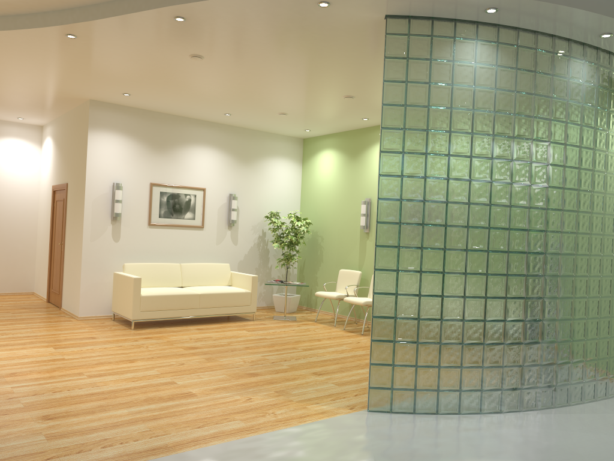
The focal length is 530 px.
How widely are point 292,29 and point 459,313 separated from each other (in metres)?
2.95

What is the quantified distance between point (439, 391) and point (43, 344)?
4.67 meters

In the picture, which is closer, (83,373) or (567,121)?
(567,121)

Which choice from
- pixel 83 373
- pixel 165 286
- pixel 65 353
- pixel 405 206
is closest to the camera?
pixel 405 206

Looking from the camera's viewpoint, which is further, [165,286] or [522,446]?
[165,286]

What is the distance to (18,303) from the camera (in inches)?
369

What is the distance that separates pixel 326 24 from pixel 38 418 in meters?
3.99

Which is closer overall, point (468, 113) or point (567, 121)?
point (468, 113)

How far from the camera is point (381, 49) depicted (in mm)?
5320

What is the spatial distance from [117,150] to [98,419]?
5.28 m

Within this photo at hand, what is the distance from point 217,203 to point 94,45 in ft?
13.7

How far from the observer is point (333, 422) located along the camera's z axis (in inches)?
165

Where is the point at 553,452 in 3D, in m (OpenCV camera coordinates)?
(1.76, 1.59, 3.80)

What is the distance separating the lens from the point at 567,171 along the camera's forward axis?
4.85m

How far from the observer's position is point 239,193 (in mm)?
9719

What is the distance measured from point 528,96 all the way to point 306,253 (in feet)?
20.5

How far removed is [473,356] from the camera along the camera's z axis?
14.9ft

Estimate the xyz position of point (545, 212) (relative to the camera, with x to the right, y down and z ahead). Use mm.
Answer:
(2135, -158, 4751)

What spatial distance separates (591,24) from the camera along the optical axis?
4475 millimetres

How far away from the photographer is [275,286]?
404 inches

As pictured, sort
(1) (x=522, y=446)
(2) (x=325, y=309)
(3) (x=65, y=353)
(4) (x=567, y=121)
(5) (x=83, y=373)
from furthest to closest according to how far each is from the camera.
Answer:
(2) (x=325, y=309), (3) (x=65, y=353), (5) (x=83, y=373), (4) (x=567, y=121), (1) (x=522, y=446)

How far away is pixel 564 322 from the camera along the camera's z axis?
16.0ft

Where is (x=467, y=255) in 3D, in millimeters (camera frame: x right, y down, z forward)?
(1373, 212, 4534)
